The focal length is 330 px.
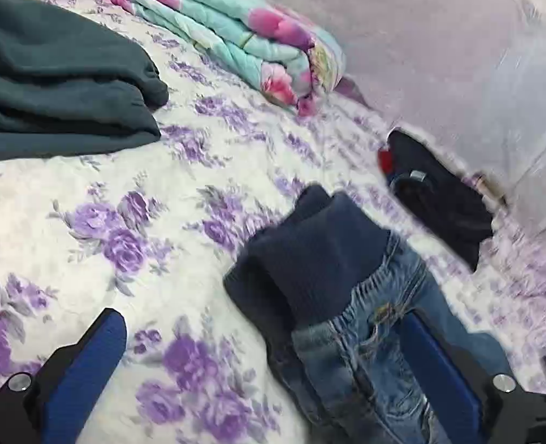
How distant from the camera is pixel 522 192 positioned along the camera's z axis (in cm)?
78.1

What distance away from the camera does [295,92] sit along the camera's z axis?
0.434 metres

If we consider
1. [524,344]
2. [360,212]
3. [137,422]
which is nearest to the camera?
[137,422]

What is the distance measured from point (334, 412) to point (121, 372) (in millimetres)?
83

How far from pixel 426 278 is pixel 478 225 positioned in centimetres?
45.6

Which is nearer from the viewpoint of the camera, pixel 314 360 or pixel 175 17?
pixel 314 360

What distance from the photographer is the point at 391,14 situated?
26.71 inches

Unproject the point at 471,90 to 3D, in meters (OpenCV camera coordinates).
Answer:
(0.523, -0.342, 0.710)

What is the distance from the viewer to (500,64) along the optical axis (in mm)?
658

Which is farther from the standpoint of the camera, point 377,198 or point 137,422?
point 377,198

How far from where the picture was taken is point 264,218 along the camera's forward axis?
0.203 m

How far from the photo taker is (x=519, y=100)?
0.674 meters

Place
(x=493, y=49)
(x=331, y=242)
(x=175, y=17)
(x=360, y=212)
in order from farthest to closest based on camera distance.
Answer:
1. (x=493, y=49)
2. (x=175, y=17)
3. (x=360, y=212)
4. (x=331, y=242)

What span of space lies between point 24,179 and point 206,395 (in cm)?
11.7

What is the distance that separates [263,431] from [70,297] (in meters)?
0.086

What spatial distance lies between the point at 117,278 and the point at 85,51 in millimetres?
147

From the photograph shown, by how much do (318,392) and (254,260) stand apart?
0.203 ft

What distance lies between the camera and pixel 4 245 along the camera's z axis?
91mm

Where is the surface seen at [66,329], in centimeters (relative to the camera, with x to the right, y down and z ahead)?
(-6.7, 3.5, 8.9)

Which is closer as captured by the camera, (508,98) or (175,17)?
(175,17)

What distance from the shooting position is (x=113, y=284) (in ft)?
0.372

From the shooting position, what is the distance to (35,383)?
59mm

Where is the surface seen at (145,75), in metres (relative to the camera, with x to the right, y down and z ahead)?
(-0.089, -0.103, 0.206)
